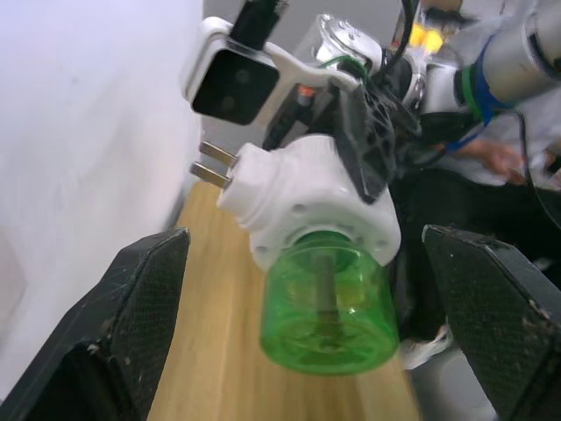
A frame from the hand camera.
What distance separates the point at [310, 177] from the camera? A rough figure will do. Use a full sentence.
The point at [310, 177] sits 0.13 m from the camera.
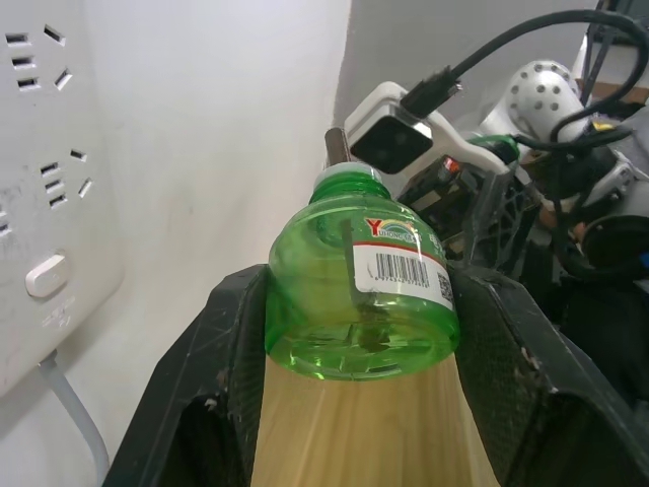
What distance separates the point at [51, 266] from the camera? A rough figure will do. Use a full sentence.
The point at [51, 266] sits 0.15 m from the camera.
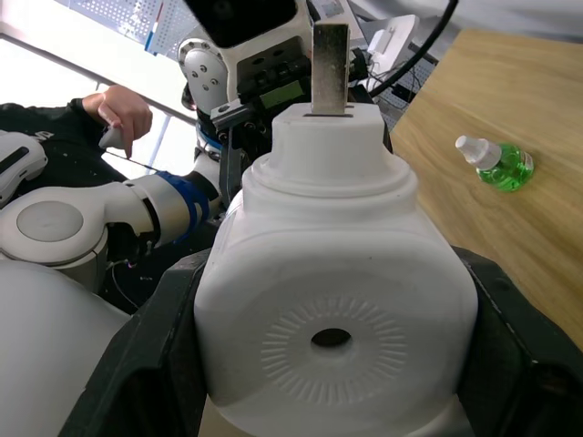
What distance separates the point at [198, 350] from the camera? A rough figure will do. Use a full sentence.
The point at [198, 350] sits 0.07 m from the camera.
